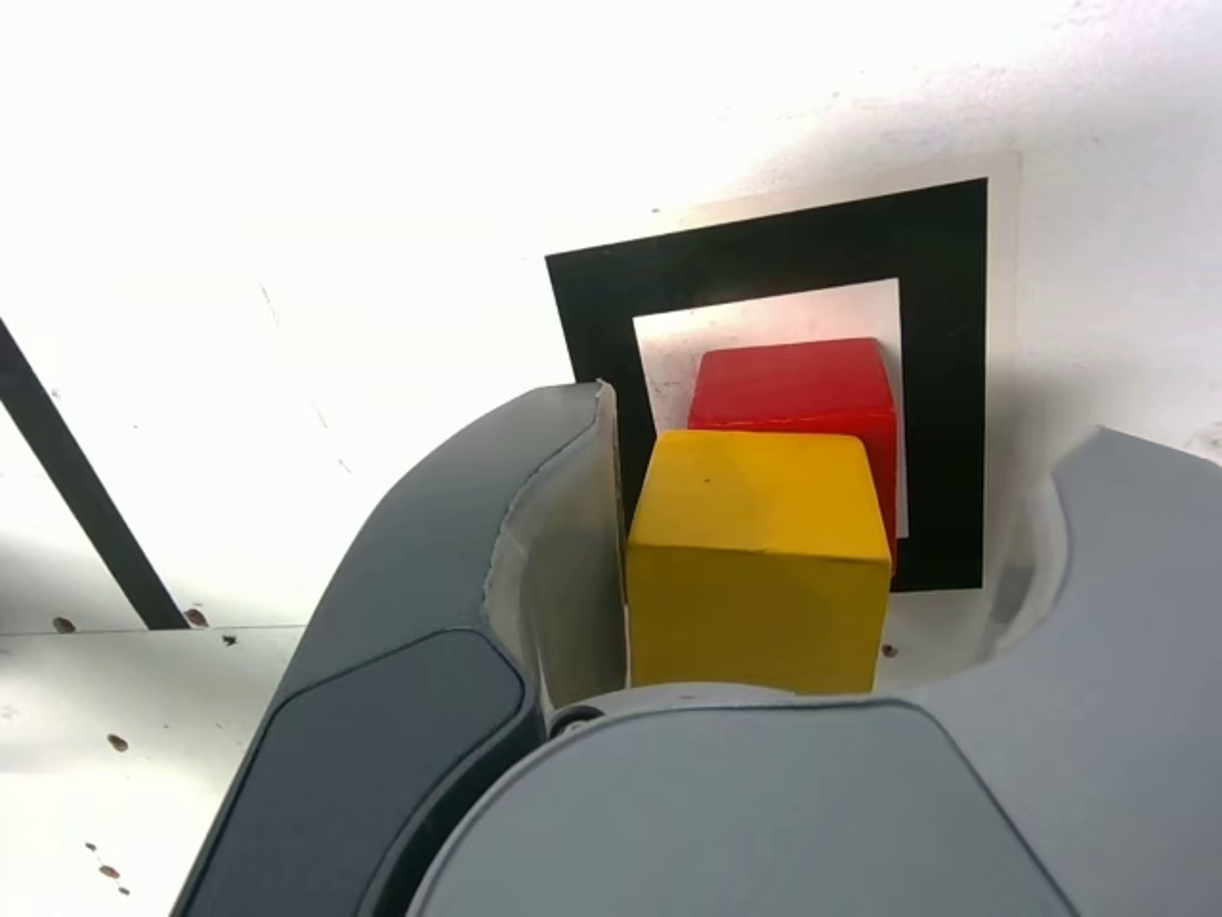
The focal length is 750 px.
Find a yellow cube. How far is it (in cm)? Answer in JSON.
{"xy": [755, 554], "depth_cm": 11.8}
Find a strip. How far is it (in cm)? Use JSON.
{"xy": [77, 478], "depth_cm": 24.8}
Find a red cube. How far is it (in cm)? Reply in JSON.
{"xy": [795, 386], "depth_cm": 15.6}
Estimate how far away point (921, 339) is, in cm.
17.1
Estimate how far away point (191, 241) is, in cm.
19.6
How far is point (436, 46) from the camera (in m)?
0.161
